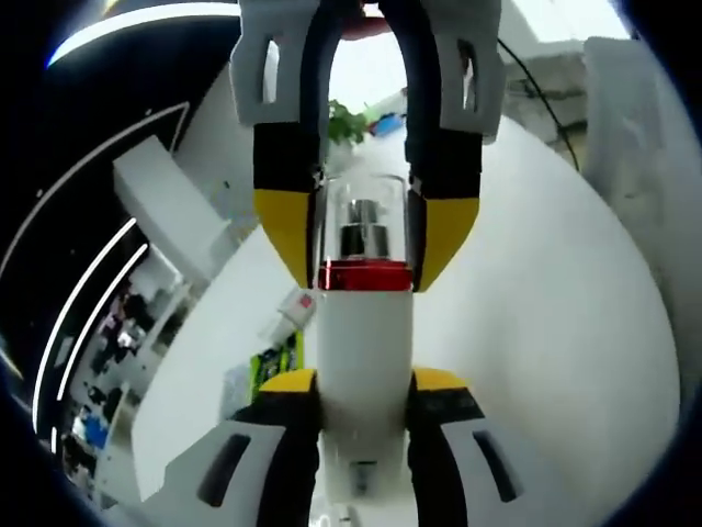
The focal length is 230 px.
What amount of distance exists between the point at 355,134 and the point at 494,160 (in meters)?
0.734

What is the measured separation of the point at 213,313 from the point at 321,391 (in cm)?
63.5

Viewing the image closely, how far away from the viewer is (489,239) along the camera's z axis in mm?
197

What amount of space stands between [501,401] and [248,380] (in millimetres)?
274

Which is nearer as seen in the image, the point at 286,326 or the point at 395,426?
the point at 395,426

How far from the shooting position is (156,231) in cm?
195.2

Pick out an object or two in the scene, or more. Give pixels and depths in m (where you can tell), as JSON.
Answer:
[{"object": "white bottle", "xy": [364, 340], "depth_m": 0.082}, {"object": "red label", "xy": [294, 311], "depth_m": 0.267}, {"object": "white box", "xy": [177, 209], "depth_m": 2.104}, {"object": "clear cap", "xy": [364, 225]}, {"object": "green plant", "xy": [344, 123], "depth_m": 0.792}, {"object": "white table", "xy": [548, 329], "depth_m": 0.109}]

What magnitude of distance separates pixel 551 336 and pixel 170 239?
2903mm

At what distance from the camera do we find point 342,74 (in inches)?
65.83

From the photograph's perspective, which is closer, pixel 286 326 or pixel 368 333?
pixel 368 333

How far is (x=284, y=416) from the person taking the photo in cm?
6.3

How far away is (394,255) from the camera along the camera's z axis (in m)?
0.093

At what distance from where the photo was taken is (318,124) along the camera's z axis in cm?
6.4

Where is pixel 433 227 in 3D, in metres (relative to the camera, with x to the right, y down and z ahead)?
(0.027, -0.013, 0.079)

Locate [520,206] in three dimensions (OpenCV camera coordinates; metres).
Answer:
(0.172, -0.059, 0.197)

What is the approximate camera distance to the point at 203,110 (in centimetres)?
212.5

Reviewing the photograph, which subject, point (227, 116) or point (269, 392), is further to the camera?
point (227, 116)

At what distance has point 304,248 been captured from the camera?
86 mm
